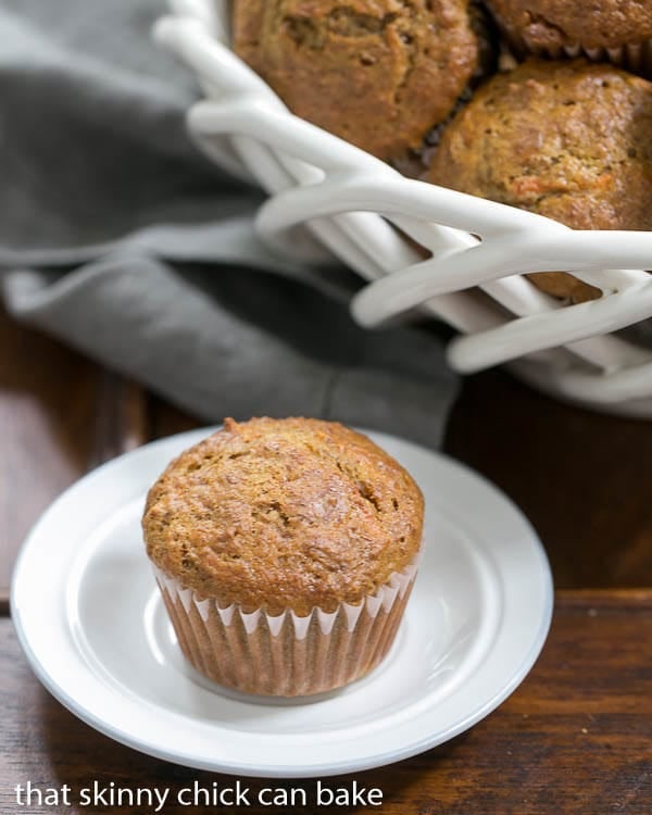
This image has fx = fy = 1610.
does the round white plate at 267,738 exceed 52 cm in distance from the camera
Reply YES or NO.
NO
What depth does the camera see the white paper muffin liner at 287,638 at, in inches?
16.1 in
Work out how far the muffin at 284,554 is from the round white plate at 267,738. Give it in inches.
1.8 in
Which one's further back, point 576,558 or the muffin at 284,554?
point 576,558
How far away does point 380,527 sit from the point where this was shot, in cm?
41.3 cm
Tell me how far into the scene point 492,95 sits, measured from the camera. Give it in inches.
17.8 in
